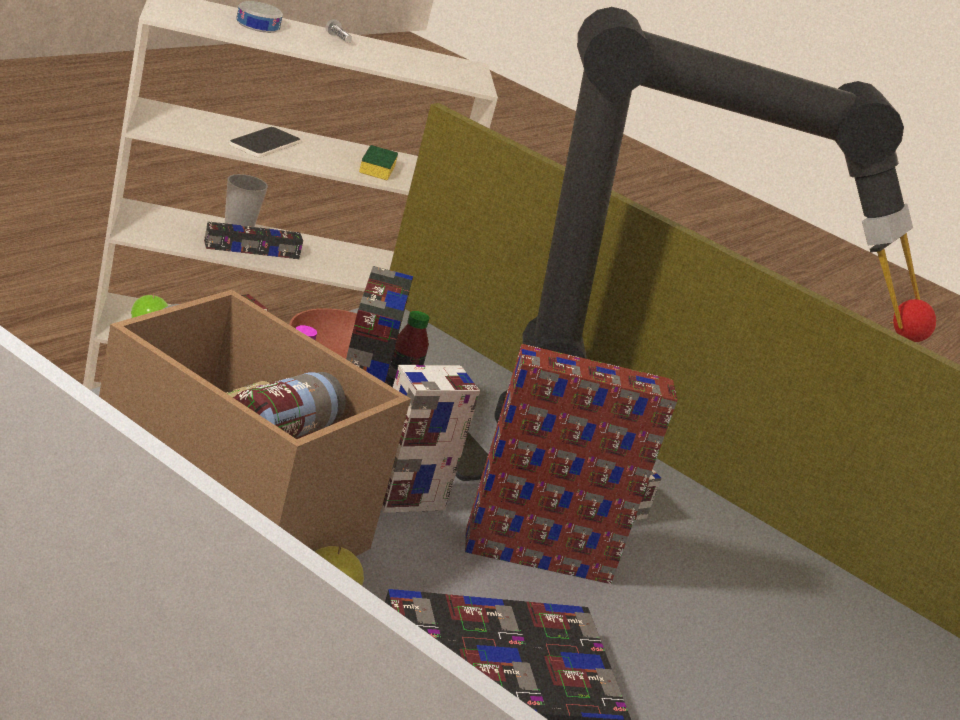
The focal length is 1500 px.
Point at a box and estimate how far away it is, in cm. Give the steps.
Location: (430, 436)
Opposite edges: (424, 510), (438, 365)
Span in the image = sqrt((438 - 424)^2 + (510 - 365)^2) = 146 px
Real span ≈ 19.8 cm
Depth = focal length * real span / span in the image = 1500 * 19.8 / 146 = 203.4 cm
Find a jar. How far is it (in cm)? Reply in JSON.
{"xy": [298, 402], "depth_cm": 173.1}
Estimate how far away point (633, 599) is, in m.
1.924
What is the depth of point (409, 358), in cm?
217.7
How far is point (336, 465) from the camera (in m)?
1.709
